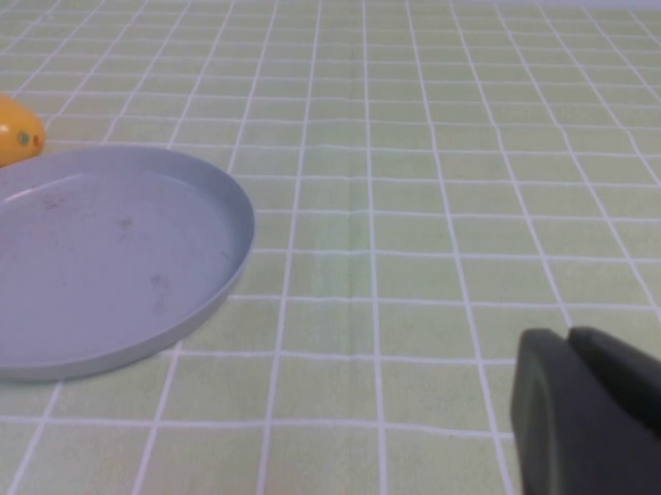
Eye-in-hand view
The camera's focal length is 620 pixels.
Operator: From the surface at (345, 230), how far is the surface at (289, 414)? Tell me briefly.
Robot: That's roughly 14.5 centimeters.
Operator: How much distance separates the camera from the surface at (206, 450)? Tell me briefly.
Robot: Depth: 26.5 centimeters.
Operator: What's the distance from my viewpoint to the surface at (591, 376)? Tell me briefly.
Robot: Roughly 9.6 centimeters from the viewpoint.
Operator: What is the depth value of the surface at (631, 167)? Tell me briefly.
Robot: The camera is 46.4 centimeters from the surface at (631, 167).
